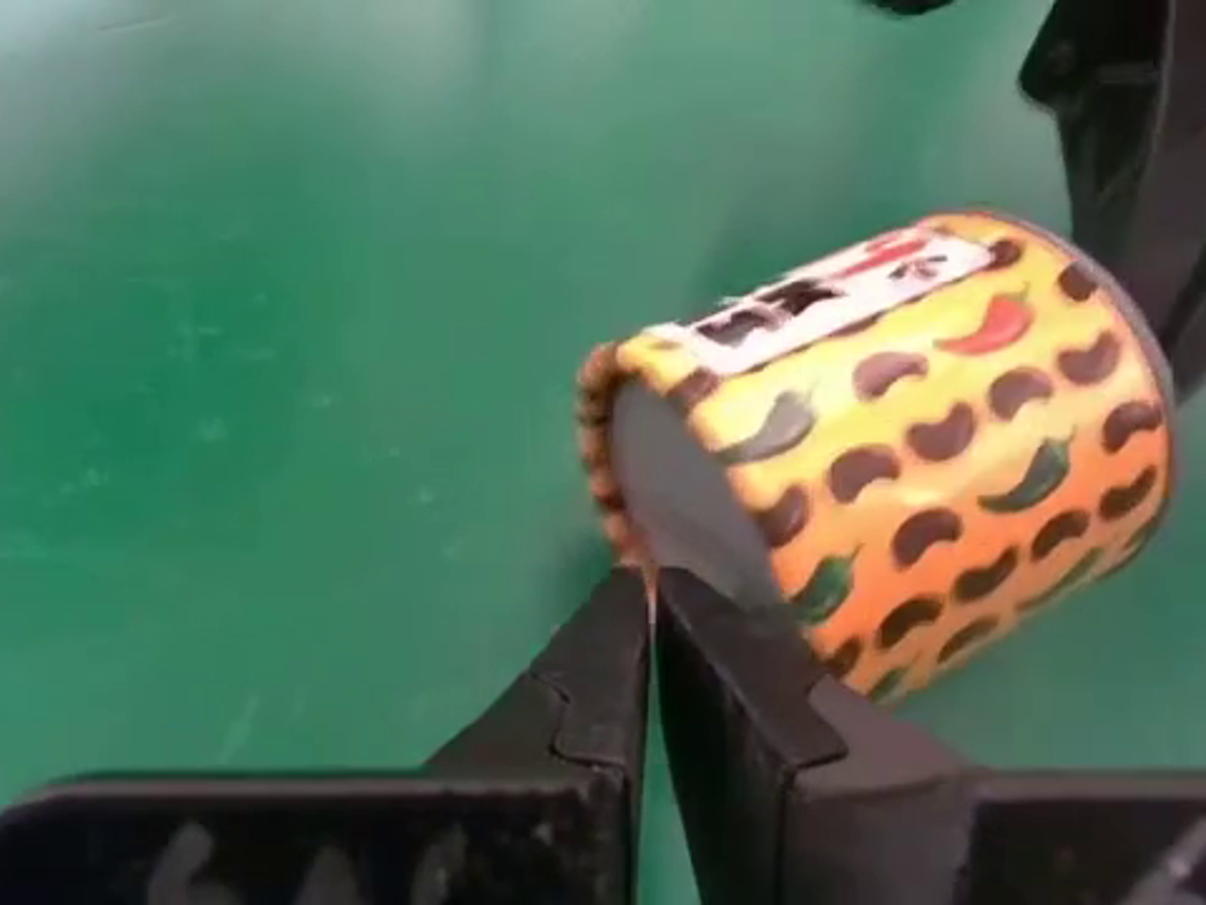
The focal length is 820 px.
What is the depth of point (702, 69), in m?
0.230
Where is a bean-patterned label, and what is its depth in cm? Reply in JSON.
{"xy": [885, 272], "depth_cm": 10.5}
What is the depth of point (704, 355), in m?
0.099
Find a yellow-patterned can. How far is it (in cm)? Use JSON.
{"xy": [880, 443], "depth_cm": 9.3}
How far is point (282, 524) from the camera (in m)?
0.146
